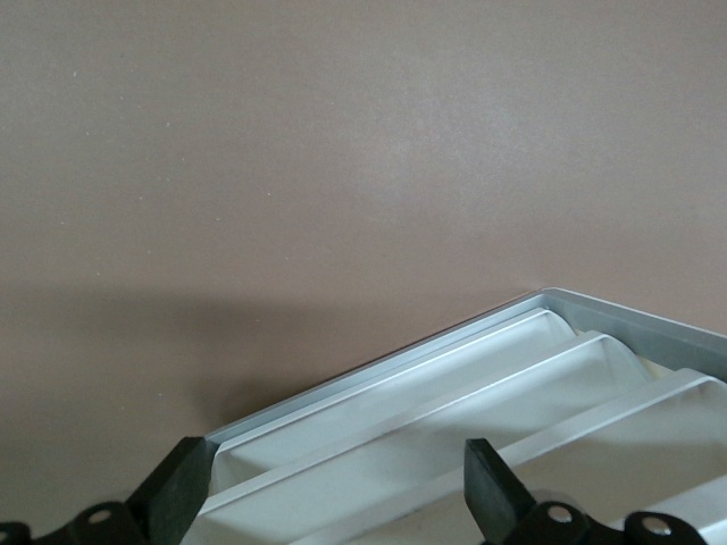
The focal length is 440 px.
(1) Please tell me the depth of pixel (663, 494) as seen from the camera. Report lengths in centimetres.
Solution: About 15.2 centimetres.
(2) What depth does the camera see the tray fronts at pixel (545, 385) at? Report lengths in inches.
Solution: About 9.3 inches.
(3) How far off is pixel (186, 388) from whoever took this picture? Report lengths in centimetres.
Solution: About 32.1 centimetres.
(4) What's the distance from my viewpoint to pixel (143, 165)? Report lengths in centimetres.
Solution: About 29.3 centimetres.
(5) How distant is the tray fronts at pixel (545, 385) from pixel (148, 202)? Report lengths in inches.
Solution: About 10.8 inches.
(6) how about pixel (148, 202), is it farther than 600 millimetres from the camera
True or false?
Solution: False.
